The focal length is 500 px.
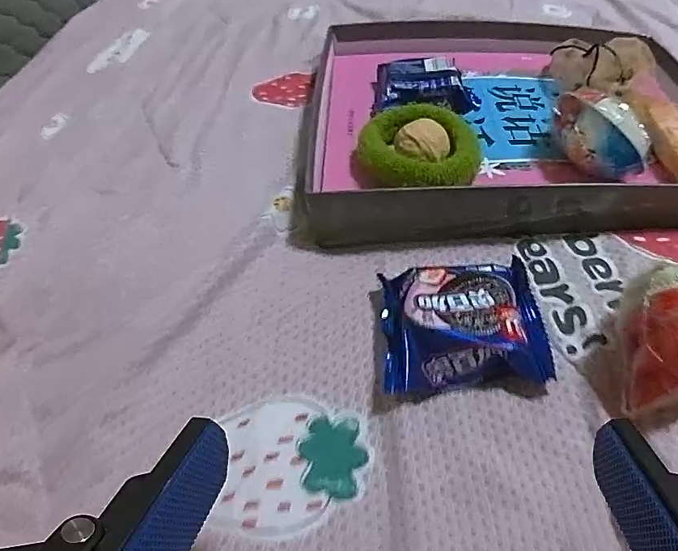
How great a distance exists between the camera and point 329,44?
0.390 metres

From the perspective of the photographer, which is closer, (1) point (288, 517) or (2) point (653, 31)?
(1) point (288, 517)

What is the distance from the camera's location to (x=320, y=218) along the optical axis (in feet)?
0.872

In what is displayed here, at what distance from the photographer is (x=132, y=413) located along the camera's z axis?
20.2 cm

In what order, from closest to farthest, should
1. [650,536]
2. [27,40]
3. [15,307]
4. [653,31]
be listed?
[650,536], [15,307], [653,31], [27,40]

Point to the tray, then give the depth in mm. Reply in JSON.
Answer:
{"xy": [527, 214], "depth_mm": 259}

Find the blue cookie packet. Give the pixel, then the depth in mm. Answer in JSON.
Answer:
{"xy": [462, 328], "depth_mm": 197}

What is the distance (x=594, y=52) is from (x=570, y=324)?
23.2cm

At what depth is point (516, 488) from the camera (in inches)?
6.63

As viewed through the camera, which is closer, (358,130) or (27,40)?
(358,130)

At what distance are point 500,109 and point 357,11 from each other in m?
0.222

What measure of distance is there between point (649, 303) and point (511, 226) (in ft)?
0.354

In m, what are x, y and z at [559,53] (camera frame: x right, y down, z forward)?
(0.168, -0.178, 0.340)

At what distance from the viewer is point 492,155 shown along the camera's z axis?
30.7 cm

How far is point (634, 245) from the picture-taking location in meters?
0.252

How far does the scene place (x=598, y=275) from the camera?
24.0 cm

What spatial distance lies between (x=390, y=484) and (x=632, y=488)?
10.9cm

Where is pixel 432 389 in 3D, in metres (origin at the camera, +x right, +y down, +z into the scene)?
(0.038, 0.048, 0.202)

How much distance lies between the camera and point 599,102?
25.9 cm
